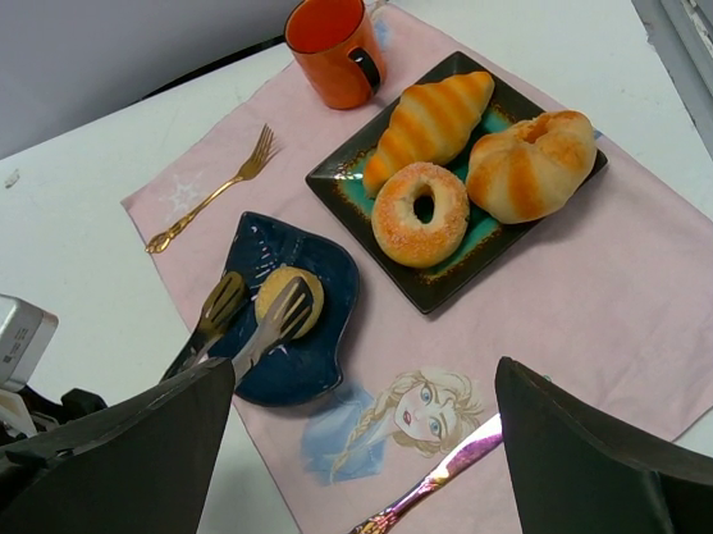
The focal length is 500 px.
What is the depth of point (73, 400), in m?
0.263
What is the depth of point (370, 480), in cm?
40.9
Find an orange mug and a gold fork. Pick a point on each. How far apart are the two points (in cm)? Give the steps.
Orange mug: pixel (328, 32), depth ≈ 52.3 cm
Gold fork: pixel (251, 167), depth ≈ 57.4 cm
Difference across the image ≈ 15.8 cm
Depth difference = 57.4 − 52.3 = 5.1 cm
Straight-line distance = √(difference across the image² + depth difference²) = √(15.8² + 5.1²) = 16.6 cm
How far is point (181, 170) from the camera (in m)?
0.611
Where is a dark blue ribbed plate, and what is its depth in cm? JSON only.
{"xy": [300, 370], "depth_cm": 43.3}
